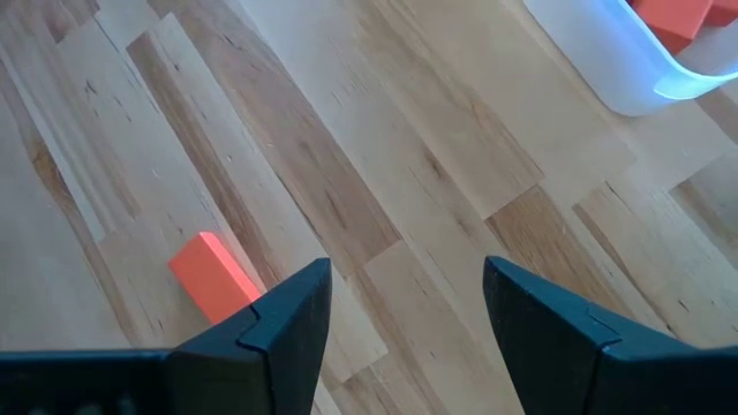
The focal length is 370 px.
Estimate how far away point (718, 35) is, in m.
0.22
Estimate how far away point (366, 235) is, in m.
0.23
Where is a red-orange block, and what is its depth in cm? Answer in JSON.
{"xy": [219, 286], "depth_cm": 22.1}
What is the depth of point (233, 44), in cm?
25.9
